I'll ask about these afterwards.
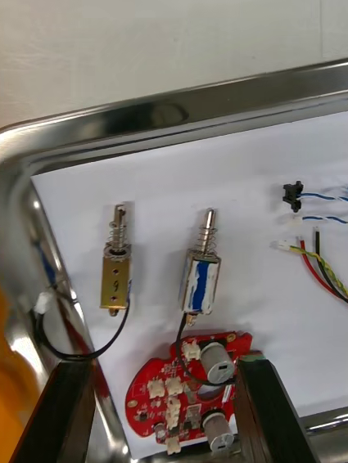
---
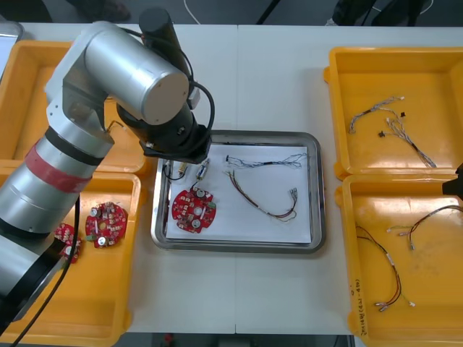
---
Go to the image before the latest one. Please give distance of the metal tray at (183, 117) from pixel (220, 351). It comes to 127 mm.
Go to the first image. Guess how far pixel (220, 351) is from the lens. I'd say 179 mm.
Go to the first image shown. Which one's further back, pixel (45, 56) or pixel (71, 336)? Pixel (71, 336) is further.
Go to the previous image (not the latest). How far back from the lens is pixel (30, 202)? 145 mm or so.
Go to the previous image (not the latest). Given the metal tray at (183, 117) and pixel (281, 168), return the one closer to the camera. The metal tray at (183, 117) is in front.
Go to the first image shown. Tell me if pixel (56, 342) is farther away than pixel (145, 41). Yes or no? Yes
